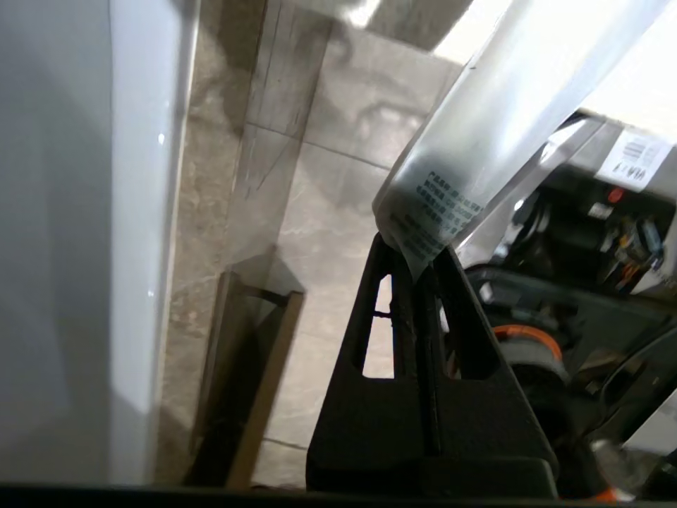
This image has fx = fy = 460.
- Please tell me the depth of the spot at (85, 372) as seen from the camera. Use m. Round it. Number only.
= 0.73
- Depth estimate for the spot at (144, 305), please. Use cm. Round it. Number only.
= 63
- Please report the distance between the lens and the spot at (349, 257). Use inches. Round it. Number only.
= 51
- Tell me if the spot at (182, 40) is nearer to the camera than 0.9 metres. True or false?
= true
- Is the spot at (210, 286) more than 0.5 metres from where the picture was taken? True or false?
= true
